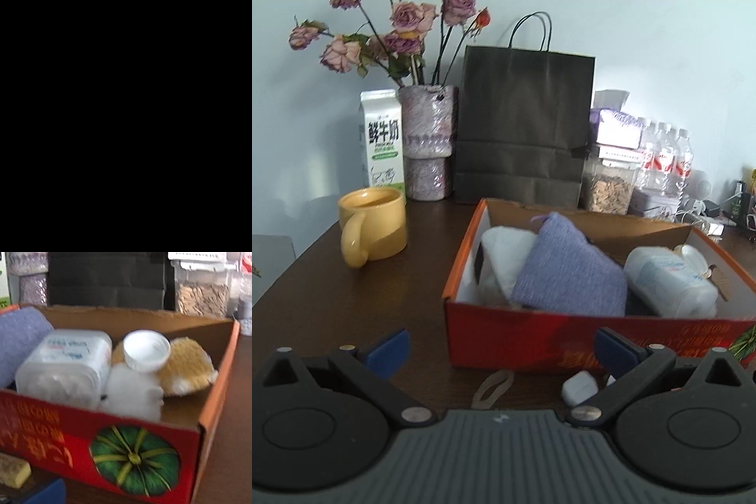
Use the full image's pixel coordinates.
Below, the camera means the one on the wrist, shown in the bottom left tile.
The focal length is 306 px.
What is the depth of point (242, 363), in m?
0.417
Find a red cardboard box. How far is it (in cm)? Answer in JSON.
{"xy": [67, 440], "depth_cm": 19.0}
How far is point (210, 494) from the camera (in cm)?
21.2
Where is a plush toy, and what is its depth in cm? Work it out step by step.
Position in the image: (185, 366)
Endpoints: (170, 343), (195, 392)
Size in pixels = sqrt((195 - 170)^2 + (392 - 343)^2) = 55 px
Physical size ≈ 5.3 cm
Depth = focal length * physical size / size in pixels = 306 * 5.3 / 55 = 29.5 cm
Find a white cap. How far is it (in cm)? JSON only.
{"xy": [146, 350], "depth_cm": 26.1}
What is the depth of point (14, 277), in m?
0.618
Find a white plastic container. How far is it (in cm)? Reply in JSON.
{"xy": [67, 366], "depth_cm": 20.8}
